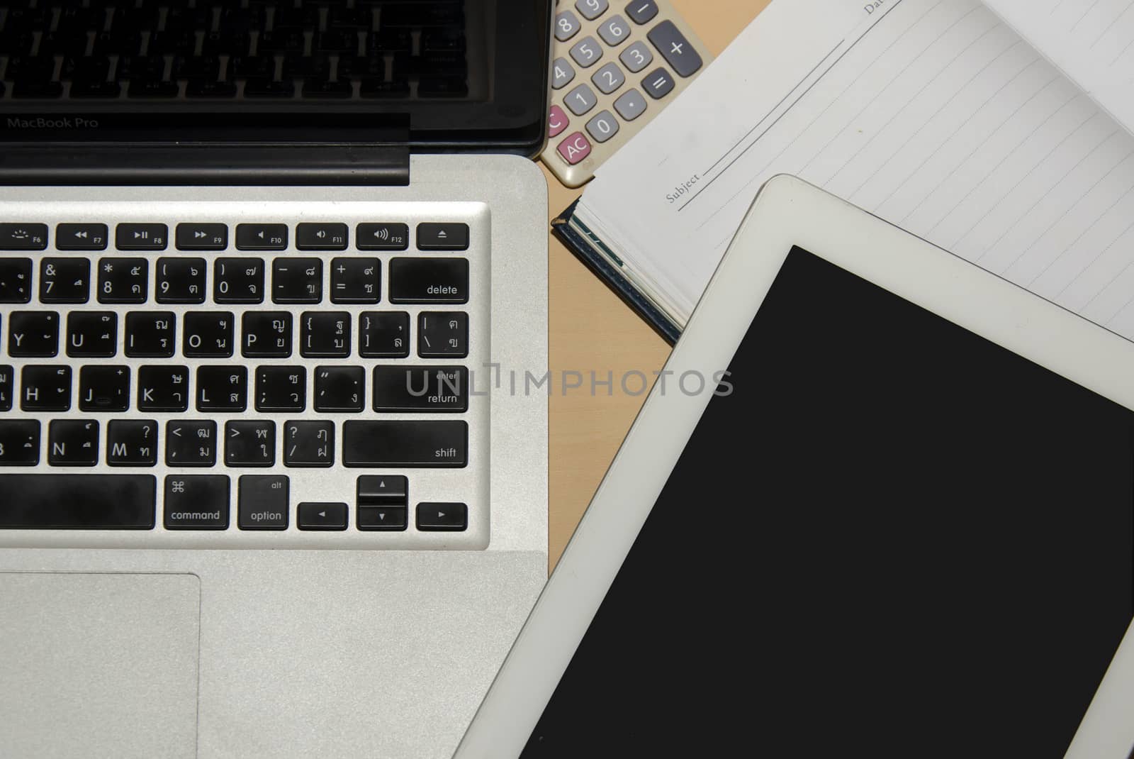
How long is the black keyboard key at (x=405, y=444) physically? 4.1 cm
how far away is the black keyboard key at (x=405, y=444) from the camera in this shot 39.4 cm
